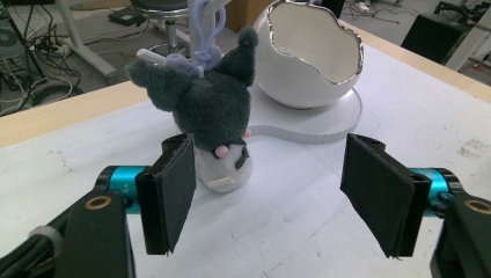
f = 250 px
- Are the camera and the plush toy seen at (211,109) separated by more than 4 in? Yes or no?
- Yes
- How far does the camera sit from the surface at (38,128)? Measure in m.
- I'd estimate 0.281 m.
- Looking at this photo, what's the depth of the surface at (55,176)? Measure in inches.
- 8.9 in or so.
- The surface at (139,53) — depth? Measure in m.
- It's about 0.178 m away.
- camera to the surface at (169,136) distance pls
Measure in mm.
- Depth: 274 mm.
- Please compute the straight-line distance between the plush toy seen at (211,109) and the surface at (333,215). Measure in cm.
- Just about 14.6 cm.
